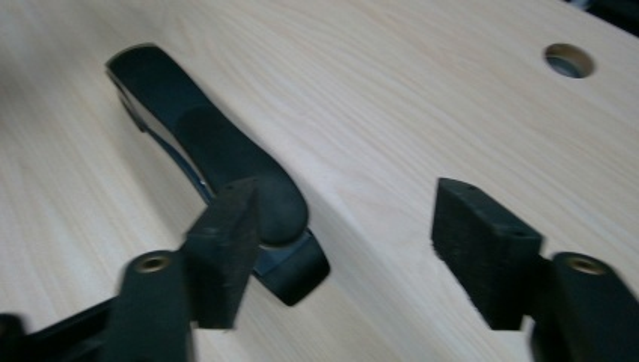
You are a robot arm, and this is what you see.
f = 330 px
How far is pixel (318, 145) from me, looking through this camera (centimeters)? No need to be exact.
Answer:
27 centimeters.
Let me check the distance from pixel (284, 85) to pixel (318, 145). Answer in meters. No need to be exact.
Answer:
0.07 meters.
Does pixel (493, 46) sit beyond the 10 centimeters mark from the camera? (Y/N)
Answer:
Y.
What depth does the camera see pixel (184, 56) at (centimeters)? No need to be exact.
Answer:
32 centimeters.
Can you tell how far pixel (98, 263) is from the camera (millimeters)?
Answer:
227 millimeters.
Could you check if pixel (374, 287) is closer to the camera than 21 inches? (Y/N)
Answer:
Y.
